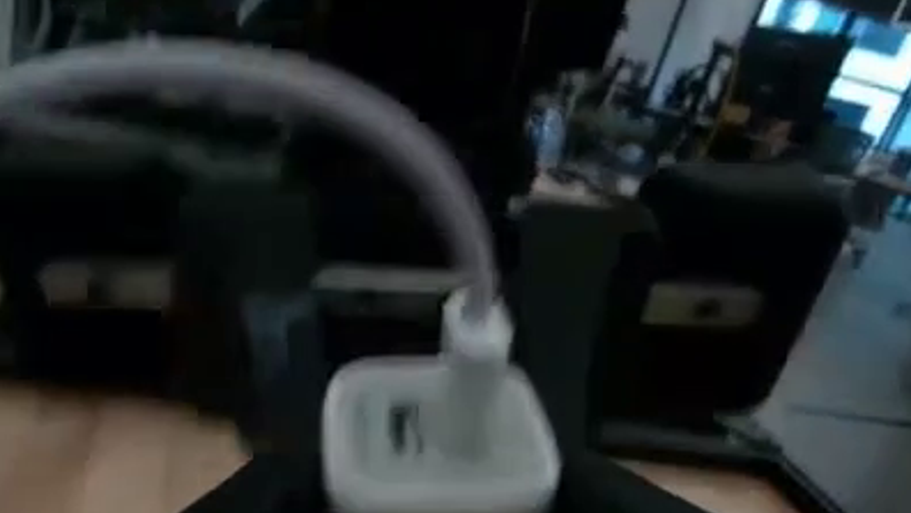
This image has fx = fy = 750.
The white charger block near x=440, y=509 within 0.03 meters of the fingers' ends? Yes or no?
Yes.
